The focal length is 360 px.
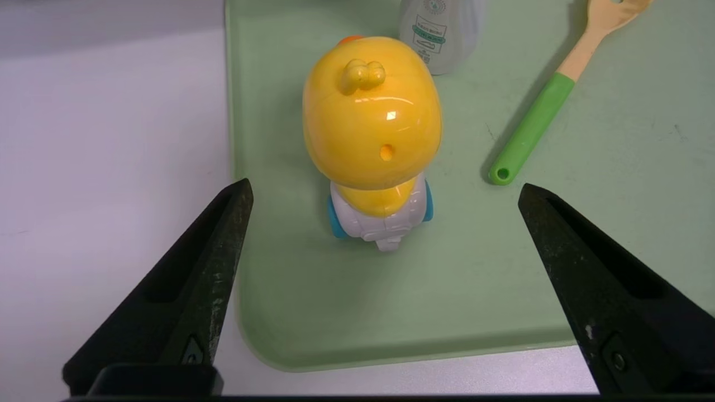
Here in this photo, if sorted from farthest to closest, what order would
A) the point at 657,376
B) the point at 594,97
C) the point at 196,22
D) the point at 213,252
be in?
the point at 196,22 → the point at 594,97 → the point at 213,252 → the point at 657,376

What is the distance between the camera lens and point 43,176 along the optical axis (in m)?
0.235

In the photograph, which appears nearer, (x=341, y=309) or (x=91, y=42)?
(x=341, y=309)

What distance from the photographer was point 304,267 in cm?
21.1

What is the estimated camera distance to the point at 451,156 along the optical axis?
0.720ft

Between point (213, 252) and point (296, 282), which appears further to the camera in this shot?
point (296, 282)

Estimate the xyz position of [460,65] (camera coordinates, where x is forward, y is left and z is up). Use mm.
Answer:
(231, -66, 89)

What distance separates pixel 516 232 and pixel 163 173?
0.726 feet

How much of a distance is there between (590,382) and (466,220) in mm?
109

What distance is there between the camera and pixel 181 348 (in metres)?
0.070

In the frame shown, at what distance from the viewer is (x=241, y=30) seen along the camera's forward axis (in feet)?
0.801

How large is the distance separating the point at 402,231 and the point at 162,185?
156 millimetres

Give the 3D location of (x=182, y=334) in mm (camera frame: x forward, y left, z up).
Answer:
(71, 34, -26)

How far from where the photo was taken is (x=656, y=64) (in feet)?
0.735

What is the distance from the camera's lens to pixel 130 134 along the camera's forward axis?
0.237m

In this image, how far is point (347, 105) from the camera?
0.105m

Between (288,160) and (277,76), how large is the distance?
5.9 centimetres

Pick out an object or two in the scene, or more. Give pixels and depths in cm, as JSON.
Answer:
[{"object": "green tray", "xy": [447, 291], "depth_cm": 20.4}, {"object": "yellow duck toy", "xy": [371, 118], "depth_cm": 10.5}, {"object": "grey bottle", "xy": [441, 33], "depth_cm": 18.7}, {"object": "green handle", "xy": [530, 128], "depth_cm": 20.8}]
